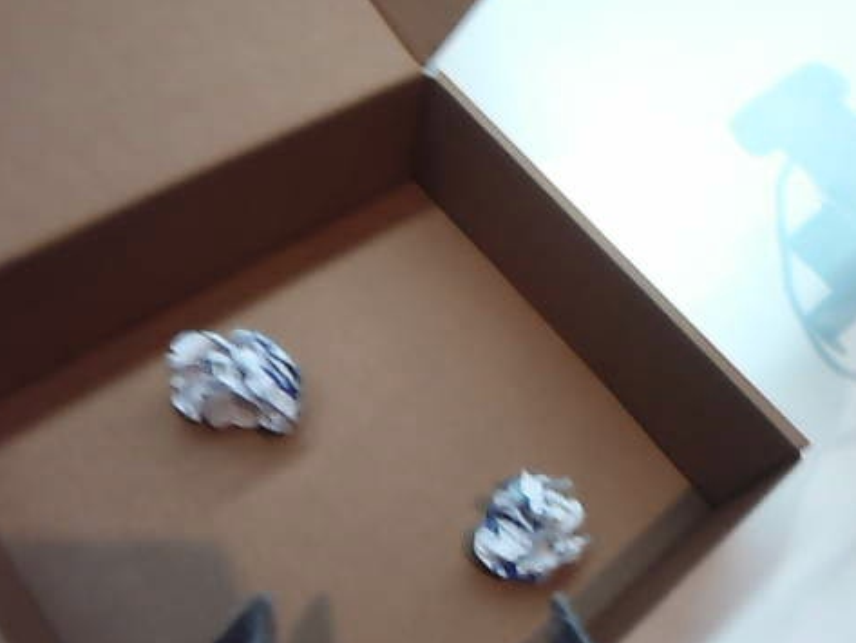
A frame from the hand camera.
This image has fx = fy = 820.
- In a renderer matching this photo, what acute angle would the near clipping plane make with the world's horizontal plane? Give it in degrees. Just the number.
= 29
